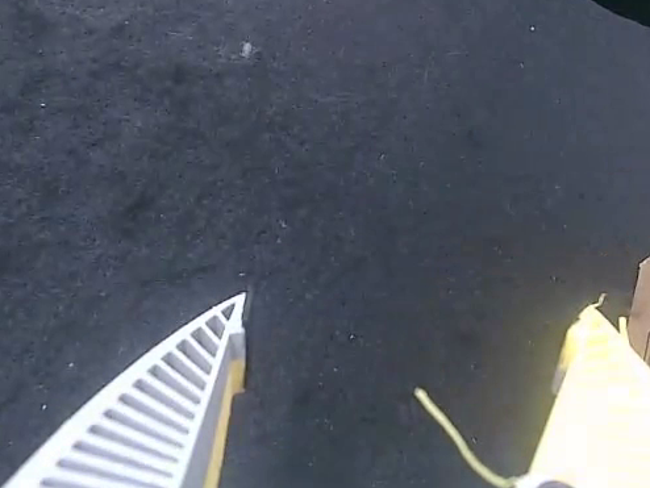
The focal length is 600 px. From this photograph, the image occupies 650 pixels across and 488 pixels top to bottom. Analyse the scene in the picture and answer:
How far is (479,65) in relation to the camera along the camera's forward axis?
30.0 cm

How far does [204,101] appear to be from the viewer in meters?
0.23

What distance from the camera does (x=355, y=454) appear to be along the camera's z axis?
184 mm

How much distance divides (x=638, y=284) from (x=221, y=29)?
207 millimetres

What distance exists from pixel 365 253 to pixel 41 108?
12.7cm

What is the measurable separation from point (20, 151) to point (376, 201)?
0.13 meters

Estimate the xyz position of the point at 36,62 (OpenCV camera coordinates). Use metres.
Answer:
(-0.107, -0.067, 0.220)

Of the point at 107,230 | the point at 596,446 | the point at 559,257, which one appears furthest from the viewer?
the point at 559,257

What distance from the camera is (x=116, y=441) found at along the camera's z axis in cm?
9.1

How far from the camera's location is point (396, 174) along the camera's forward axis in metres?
0.25

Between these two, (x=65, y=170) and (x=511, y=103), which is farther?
(x=511, y=103)

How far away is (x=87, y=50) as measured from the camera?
0.23 metres

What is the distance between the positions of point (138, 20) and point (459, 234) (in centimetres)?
15.8

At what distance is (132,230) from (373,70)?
5.39 inches

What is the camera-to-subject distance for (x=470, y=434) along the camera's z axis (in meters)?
0.20

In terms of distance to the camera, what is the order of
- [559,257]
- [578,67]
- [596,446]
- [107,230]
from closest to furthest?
1. [596,446]
2. [107,230]
3. [559,257]
4. [578,67]

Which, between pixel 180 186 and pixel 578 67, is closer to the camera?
pixel 180 186

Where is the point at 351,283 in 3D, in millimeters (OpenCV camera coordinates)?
(10, 14, 213)

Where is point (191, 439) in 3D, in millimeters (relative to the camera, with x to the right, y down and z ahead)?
(-20, 30, 93)

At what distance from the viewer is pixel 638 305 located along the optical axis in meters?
0.24

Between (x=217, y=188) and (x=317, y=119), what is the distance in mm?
58

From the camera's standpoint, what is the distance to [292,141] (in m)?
0.24
